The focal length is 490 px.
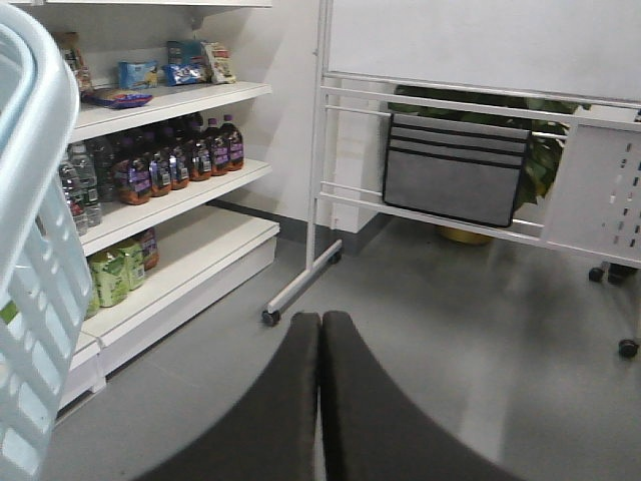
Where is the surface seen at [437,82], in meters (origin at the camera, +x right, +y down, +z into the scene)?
(0.342, -0.407, 1.415)

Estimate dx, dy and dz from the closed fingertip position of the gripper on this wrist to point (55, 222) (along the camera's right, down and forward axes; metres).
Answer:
(-0.119, -0.031, 0.107)

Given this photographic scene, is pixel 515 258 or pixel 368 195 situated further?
pixel 515 258

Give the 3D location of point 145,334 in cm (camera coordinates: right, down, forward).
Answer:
(-51.8, 32.9, 150.7)

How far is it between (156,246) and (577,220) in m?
1.290

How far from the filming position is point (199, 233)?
192.1cm

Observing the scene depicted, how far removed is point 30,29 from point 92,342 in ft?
4.254

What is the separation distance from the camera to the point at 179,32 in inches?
73.23

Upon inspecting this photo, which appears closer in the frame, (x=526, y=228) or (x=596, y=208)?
(x=596, y=208)

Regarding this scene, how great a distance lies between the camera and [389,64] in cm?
145.9

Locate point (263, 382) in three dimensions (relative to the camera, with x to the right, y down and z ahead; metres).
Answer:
(-0.009, 0.027, 0.085)

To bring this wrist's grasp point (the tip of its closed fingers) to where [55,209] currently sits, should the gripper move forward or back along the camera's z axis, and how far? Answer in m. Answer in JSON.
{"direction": "forward", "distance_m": 0.108}

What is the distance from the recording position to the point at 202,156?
1.694 m

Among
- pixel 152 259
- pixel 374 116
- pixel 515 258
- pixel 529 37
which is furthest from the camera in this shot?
pixel 515 258

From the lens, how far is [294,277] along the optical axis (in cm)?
199.9

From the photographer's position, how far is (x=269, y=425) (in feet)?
0.233

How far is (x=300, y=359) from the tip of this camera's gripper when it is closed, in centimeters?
2.9

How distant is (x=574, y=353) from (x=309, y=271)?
935 mm

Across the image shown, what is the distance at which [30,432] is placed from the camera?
10.35 inches

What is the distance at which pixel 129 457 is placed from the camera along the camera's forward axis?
1.203 meters

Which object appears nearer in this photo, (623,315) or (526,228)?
(526,228)

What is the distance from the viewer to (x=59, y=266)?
8.92 inches

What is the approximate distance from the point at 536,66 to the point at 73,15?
132.0 cm

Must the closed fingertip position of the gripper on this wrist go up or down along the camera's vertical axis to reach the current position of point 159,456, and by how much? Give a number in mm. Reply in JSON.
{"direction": "down", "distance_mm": 530}

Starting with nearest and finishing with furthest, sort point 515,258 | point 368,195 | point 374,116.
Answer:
point 374,116 → point 368,195 → point 515,258

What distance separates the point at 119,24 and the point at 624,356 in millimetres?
1965

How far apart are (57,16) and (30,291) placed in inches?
59.88
